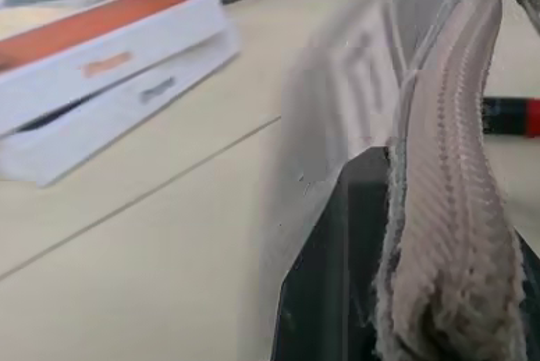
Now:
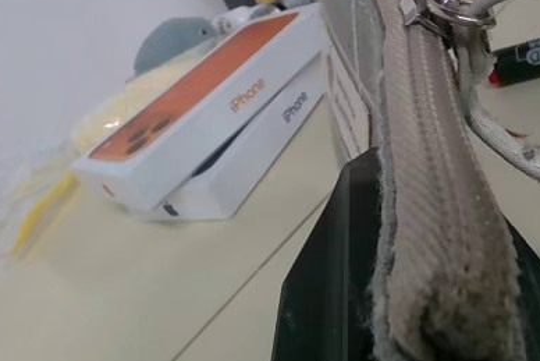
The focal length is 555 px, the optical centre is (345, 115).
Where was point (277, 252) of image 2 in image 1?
[79, 236]
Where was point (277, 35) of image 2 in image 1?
[159, 13]
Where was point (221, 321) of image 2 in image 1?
out of view
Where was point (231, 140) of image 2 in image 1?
[73, 105]
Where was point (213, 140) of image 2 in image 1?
[54, 99]
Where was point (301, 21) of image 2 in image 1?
[189, 6]
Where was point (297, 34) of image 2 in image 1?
[182, 17]
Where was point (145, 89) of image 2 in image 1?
[4, 24]
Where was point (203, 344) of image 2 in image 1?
out of view
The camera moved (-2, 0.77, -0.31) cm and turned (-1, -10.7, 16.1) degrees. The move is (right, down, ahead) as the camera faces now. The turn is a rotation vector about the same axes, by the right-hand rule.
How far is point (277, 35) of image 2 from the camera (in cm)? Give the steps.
Same point in image 1: (159, 13)
Lens distortion: small
With the camera's turn undone = (159, 13) rotated by (1, 10.7, -16.1) degrees = (246, 47)
Disparity in x = 246 - 277 = -31 px
Pixels from centre = 246 - 345 = -99 px
Depth = (focal length * move right - pixels from centre * move ahead) / disparity = (555 * (-2) - (-99) * (-0.31)) / (-31) = (-1110 - 30.69) / (-31) = -1140.69 / (-31) = 36.8 cm
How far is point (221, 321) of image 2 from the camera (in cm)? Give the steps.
Same point in image 1: out of view, so can't triangulate
Depth by eye ~ 24.4 cm
